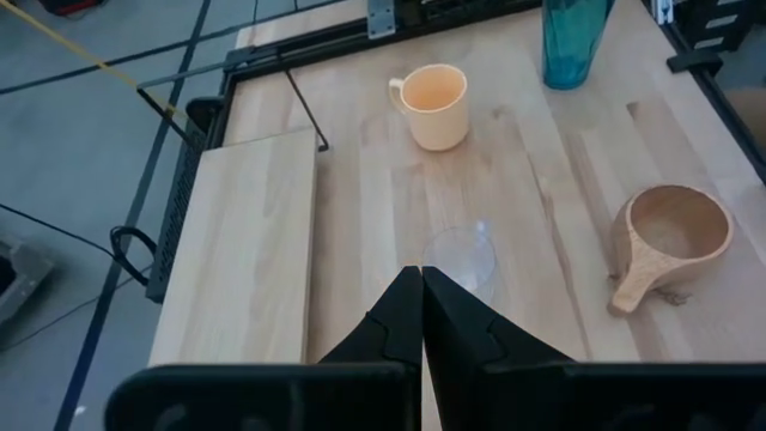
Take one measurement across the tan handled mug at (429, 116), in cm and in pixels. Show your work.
Actual span ≈ 11.0 cm
Endpoints: (426, 66), (431, 150)
Apparent span = √((431 − 426)² + (150 − 66)²) = 84 px
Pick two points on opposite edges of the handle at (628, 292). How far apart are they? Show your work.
Actual span ≈ 4.9 cm
Endpoints: (613, 314), (644, 270)
Apparent span = √((644 − 613)² + (314 − 270)²) = 54 px
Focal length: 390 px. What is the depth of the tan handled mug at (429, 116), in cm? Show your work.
Depth = focal length × actual span / apparent span = 390 × 11.0 / 84 = 51.1 cm
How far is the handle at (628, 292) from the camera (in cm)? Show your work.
Depth = focal length × actual span / apparent span = 390 × 4.9 / 54 = 35.4 cm
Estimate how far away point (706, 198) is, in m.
0.37
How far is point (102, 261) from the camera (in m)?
1.81
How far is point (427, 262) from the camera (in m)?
0.47
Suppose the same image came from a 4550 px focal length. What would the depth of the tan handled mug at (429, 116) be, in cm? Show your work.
Depth = focal length × actual span / apparent span = 4550 × 11.0 / 84 = 595.8 cm
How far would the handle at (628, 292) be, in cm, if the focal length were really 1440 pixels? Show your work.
Depth = focal length × actual span / apparent span = 1440 × 4.9 / 54 = 130.7 cm
